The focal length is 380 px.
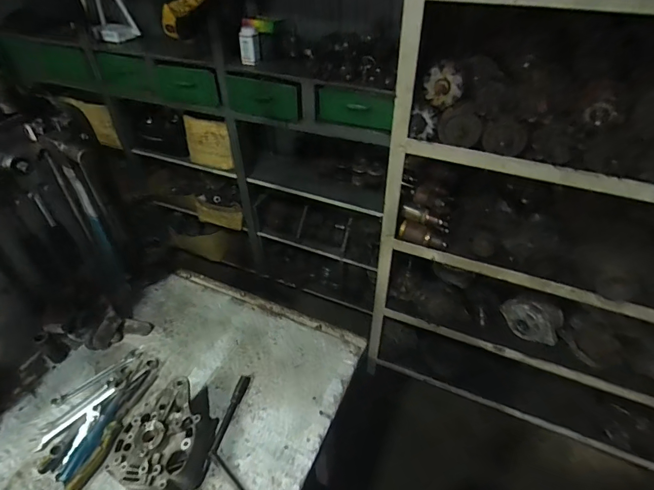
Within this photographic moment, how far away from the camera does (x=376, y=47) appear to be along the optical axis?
43.05 inches

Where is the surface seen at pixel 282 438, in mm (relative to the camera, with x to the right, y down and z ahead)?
(-74, 322, 638)

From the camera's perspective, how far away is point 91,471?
0.594m

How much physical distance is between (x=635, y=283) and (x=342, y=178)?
3.211 feet

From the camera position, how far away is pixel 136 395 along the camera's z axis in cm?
69.5

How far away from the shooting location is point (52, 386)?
0.712 m

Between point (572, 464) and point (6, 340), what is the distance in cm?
181.0

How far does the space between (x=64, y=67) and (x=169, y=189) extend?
62.2cm

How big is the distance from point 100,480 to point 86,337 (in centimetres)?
26.5

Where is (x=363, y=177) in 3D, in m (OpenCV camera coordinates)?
(0.141, -0.258, 1.464)

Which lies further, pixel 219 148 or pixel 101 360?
pixel 219 148

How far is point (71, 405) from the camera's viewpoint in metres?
0.687

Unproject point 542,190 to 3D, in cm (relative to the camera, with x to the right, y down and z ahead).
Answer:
(60.7, -15.5, 108.0)

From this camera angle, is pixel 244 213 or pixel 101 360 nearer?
pixel 101 360

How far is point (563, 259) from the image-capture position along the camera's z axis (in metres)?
1.079

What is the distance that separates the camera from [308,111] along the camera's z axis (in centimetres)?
120.9

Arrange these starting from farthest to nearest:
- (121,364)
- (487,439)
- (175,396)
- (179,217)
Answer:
(179,217), (487,439), (121,364), (175,396)

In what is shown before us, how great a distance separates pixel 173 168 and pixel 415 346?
53.37 inches

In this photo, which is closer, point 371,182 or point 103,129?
point 371,182

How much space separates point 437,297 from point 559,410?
83.7cm

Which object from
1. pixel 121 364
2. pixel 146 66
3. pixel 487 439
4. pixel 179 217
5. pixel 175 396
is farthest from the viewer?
pixel 179 217

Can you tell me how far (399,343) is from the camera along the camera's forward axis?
154.0 cm

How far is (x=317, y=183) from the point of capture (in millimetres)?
1585
